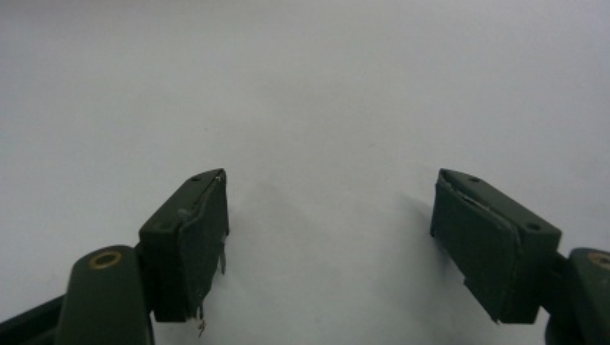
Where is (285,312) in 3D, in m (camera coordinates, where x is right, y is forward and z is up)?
(-0.007, 0.111, -0.050)

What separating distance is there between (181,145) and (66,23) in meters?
0.116

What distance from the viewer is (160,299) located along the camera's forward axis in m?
0.070

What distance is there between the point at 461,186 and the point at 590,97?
0.461 feet

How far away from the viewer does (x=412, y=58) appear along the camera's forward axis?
0.180 m

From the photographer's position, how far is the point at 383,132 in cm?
15.4

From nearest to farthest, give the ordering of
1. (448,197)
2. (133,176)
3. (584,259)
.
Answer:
(584,259) < (448,197) < (133,176)

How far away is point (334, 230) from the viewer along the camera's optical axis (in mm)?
126

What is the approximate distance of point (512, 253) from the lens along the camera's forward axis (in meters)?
0.065

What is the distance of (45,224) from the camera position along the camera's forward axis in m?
0.123

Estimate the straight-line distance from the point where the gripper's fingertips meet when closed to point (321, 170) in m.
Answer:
0.031

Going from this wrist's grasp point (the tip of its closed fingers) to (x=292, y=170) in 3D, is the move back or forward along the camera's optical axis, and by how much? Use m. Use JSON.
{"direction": "forward", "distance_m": 0.029}

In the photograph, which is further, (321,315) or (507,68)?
(507,68)

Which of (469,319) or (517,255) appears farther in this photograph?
(469,319)

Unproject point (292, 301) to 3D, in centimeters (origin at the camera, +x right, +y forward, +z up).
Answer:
(-0.4, 11.2, -4.6)

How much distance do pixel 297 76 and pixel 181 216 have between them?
0.119 metres

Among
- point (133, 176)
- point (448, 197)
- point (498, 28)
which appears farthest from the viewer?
point (498, 28)

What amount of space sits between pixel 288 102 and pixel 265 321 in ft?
0.336

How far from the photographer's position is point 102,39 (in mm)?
176

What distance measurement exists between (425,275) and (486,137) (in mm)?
77

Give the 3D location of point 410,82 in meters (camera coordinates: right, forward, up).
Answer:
(0.058, 0.171, 0.049)

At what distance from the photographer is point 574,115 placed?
0.523ft

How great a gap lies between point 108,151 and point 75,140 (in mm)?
18

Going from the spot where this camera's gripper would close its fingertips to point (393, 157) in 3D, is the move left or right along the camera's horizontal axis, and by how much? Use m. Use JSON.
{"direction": "right", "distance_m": 0.033}

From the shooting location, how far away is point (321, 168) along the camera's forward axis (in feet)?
0.467

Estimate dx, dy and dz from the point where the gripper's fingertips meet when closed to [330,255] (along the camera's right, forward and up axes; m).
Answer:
(0.001, 0.009, -0.026)
